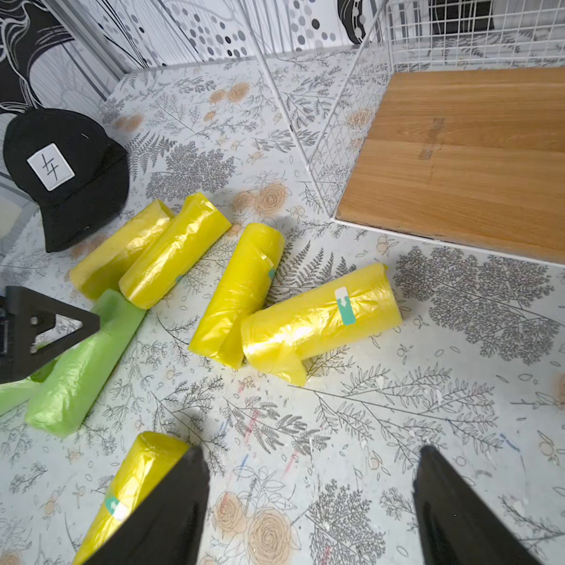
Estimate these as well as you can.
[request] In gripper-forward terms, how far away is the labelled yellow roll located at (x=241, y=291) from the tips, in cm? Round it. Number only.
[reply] 20
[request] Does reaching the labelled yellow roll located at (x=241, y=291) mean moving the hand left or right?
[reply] left
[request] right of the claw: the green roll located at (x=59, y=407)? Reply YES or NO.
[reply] NO.
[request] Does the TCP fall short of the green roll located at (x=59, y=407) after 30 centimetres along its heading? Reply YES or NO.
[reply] NO.
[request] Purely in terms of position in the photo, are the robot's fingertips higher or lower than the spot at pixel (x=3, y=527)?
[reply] Higher.
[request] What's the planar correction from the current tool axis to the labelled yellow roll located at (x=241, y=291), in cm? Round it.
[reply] 7 to the left, 5 down
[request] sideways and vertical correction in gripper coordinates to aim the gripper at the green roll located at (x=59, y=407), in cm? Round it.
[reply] 26 to the left, 16 down
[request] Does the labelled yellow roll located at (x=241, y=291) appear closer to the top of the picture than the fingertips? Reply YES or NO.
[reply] YES.
